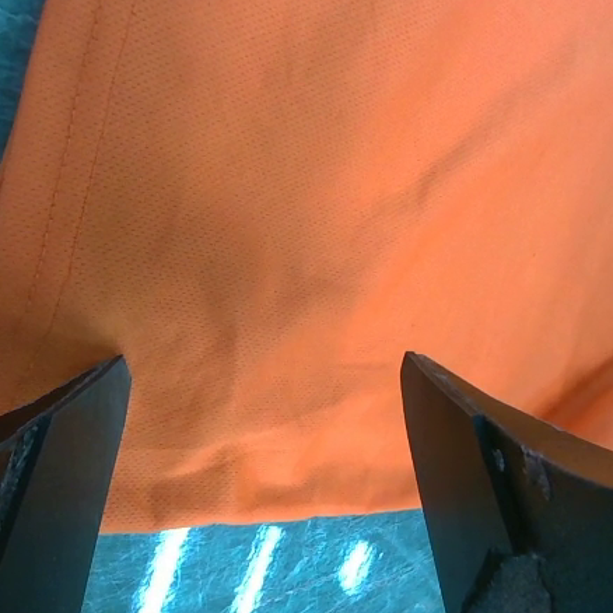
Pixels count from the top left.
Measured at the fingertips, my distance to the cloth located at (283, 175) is 5.5 centimetres.
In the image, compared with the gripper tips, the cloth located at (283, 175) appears higher.
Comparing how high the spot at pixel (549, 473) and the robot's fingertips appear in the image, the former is lower.
